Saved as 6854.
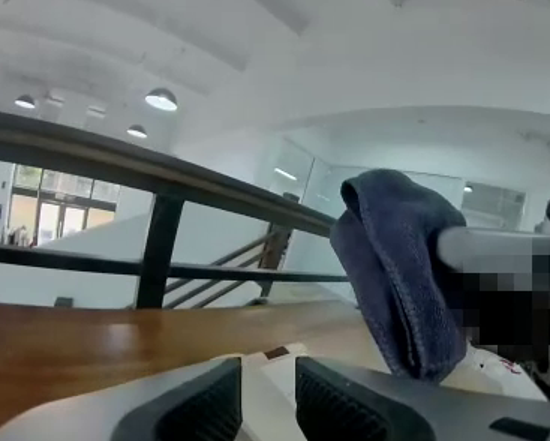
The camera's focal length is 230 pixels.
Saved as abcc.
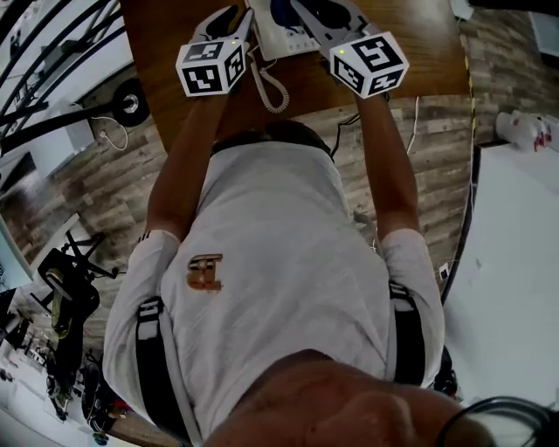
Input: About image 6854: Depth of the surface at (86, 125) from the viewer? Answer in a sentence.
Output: Judging by eye, the surface at (86, 125) is 4.5 metres from the camera.
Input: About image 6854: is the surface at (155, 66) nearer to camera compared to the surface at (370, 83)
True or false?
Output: false
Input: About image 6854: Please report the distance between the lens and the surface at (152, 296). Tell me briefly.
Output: The camera depth at the surface at (152, 296) is 0.5 metres.
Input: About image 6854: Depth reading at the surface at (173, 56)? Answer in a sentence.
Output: Along the camera's viewing axis, the surface at (173, 56) is 4.2 metres out.
